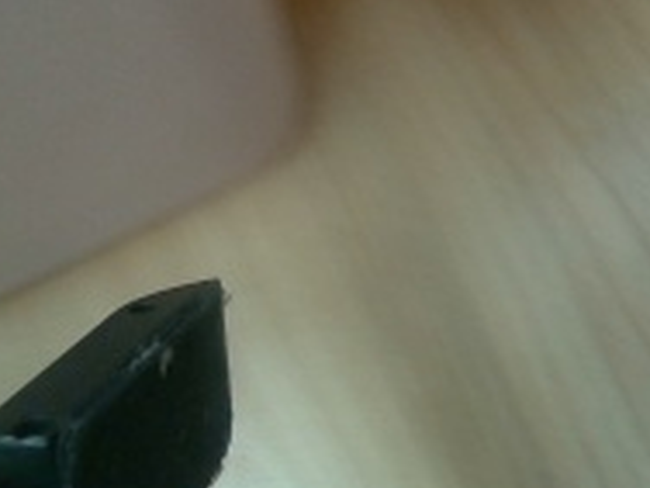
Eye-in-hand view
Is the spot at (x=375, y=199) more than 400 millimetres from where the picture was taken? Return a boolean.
false
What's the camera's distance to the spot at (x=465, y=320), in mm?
207 millimetres
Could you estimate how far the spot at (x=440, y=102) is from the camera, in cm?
22 centimetres
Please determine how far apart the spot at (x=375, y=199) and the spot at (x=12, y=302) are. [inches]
4 inches
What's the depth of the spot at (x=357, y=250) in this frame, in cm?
21 centimetres
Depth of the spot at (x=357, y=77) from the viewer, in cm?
23 centimetres
